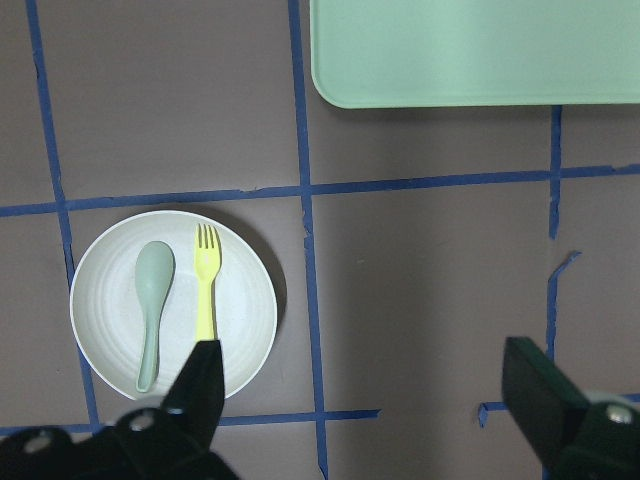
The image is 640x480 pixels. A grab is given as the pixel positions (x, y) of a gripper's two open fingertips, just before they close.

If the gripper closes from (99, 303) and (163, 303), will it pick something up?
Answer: No

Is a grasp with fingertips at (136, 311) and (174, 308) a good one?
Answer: Yes

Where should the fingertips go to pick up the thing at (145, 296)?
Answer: [[137, 305], [176, 297]]

